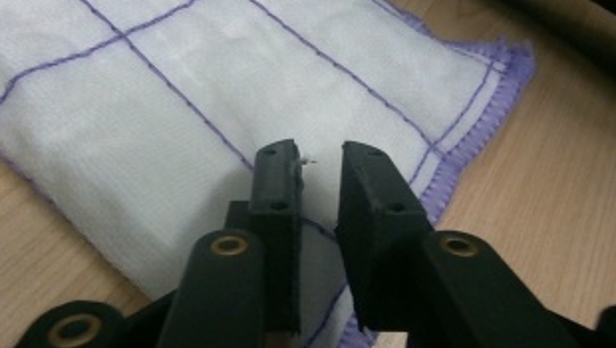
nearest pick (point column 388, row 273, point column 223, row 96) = point column 388, row 273
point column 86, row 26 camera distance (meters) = 0.122
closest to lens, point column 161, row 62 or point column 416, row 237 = point column 416, row 237
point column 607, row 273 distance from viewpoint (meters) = 0.141
